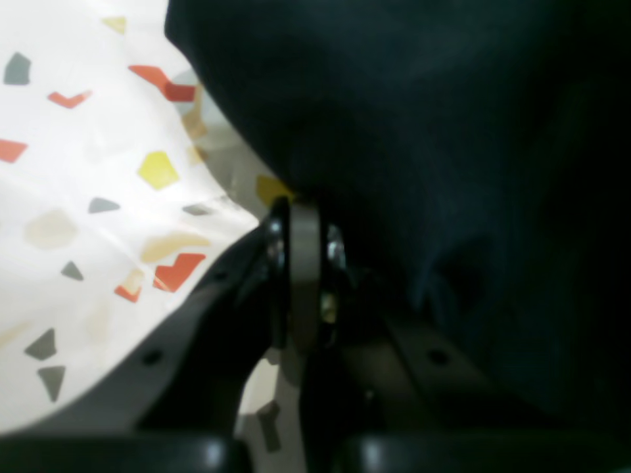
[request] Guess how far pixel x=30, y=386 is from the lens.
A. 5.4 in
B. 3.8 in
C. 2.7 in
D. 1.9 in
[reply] B.
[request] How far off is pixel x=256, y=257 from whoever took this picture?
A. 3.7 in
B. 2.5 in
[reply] A.
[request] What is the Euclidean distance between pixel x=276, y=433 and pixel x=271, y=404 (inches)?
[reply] 0.4 in.
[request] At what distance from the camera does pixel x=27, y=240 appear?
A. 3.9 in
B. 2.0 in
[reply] A.
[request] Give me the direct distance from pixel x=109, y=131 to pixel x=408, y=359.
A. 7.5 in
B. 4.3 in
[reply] B.
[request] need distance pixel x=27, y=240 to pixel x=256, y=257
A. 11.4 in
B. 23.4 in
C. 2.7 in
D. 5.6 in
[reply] C.
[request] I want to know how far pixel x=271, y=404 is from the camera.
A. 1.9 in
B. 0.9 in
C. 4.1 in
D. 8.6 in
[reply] C.
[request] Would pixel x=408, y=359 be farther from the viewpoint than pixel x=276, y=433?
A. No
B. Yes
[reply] A.
